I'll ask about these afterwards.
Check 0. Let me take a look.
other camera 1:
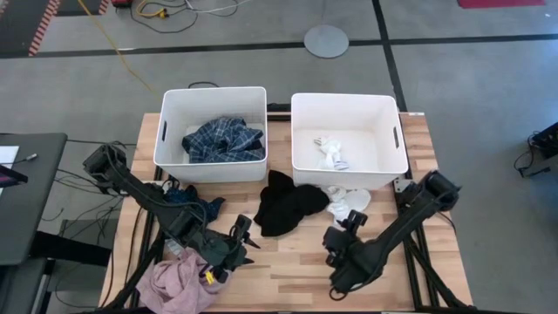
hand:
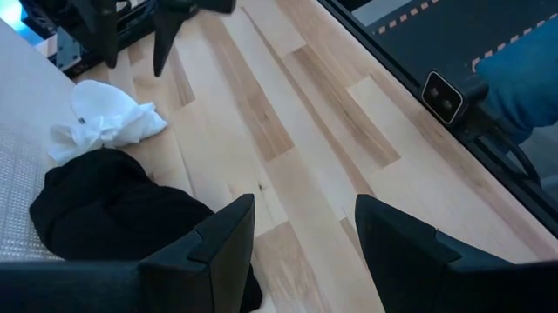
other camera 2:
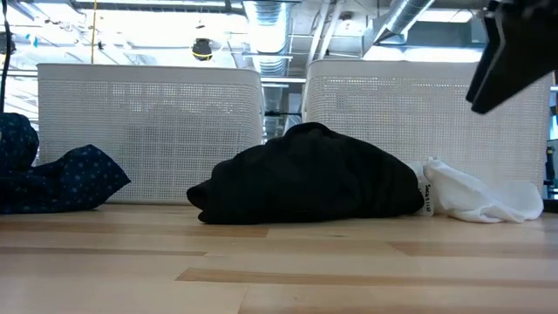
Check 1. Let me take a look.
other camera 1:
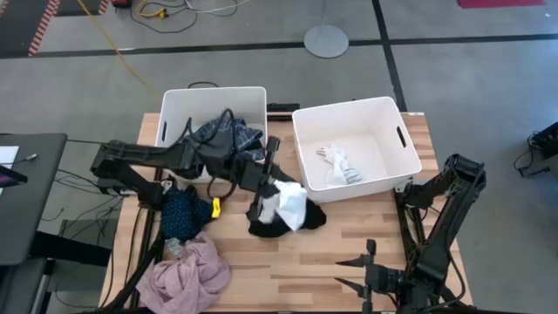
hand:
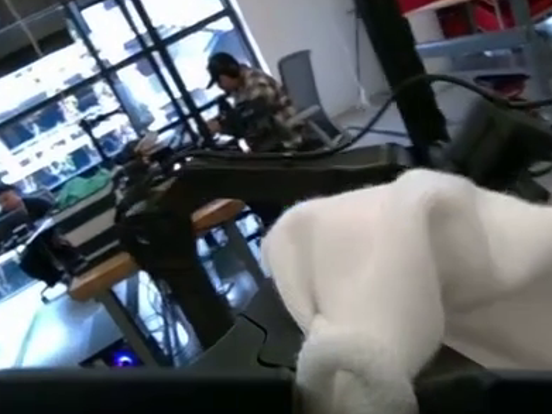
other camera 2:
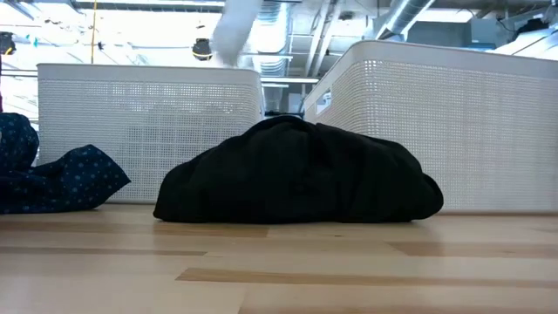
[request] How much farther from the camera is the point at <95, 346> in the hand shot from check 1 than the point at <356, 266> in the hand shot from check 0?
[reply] 175.0 centimetres.
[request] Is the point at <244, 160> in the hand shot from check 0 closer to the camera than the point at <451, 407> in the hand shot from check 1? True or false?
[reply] False.
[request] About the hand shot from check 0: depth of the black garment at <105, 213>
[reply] 25.1 centimetres.
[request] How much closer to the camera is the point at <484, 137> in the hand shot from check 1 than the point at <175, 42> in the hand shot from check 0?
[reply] 9.4 centimetres.
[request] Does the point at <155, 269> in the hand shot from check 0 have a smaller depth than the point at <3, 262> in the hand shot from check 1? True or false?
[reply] True.
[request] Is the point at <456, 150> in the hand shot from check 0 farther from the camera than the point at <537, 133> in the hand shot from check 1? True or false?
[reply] False.
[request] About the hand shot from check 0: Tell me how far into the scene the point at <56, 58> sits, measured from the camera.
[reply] 52.4 centimetres.
